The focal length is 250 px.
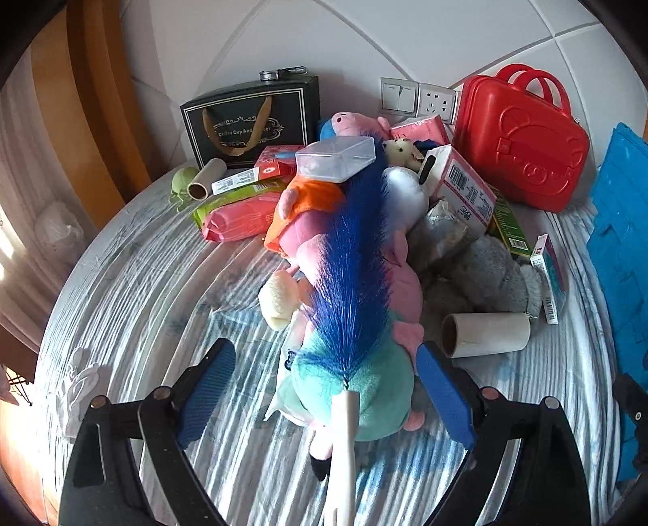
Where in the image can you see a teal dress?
(365, 389)

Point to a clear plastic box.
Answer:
(336, 158)

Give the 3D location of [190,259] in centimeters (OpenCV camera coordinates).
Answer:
(-19.4, -2.0, 32.8)

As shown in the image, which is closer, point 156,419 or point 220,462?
point 156,419

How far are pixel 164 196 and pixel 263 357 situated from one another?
444 mm

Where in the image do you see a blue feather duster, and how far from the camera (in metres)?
(352,259), 0.166 metres

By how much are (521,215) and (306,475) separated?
533mm

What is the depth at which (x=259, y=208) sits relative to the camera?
322mm

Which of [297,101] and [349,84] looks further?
[349,84]

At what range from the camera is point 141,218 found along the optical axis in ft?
1.350

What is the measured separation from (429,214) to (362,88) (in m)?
0.378

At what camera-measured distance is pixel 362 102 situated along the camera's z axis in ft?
1.423

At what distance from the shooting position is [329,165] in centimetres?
23.8

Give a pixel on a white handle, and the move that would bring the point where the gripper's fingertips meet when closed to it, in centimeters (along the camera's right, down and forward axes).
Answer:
(344, 453), offset (1.0, 4.7, -3.9)

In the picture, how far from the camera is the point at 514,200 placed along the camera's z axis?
375mm

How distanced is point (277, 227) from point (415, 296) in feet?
0.490

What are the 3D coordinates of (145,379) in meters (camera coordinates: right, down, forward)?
(-0.206, 0.123, 0.214)

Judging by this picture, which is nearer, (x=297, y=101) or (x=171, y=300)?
(x=171, y=300)

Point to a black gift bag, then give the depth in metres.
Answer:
(251, 121), 0.396 metres

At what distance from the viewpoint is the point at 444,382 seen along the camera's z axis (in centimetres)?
7.8

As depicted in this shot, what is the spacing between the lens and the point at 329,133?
0.397 m

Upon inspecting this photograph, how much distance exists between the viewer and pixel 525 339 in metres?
0.192
